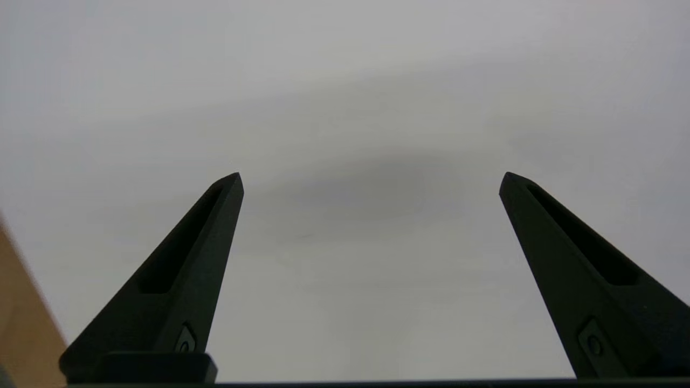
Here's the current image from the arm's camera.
Query: Distance of the surface at x=413, y=66 from the lens? Answer in a sentence.
Result: The camera is 25.3 centimeters from the surface at x=413, y=66.
Query: How far does the surface at x=390, y=75 lie from the point of view of this shot? Tell me briefly.
Result: Depth: 25.6 centimeters.
Query: Say how far the surface at x=187, y=76 is from the surface at x=413, y=66. Tell me briefly.
Result: Around 17.2 centimeters, point to point.
Query: the depth at the surface at x=97, y=22? Tell me briefly.
Result: Around 25.9 centimeters.
Query: Tell me the distance between the camera and the surface at x=21, y=229. Answer in a sentence.
Result: Its depth is about 32.1 centimeters.
Query: For this image, determine the depth of the surface at x=75, y=75. Answer in a sentence.
Result: I'd estimate 27.2 centimeters.
Query: distance from camera to the surface at x=491, y=147? Answer in a sentence.
Result: The surface at x=491, y=147 sits about 26.7 centimeters away.
Query: Estimate the distance that separates the surface at x=21, y=229 and the surface at x=75, y=75. Tell me briefly.
Result: Around 16.2 centimeters.
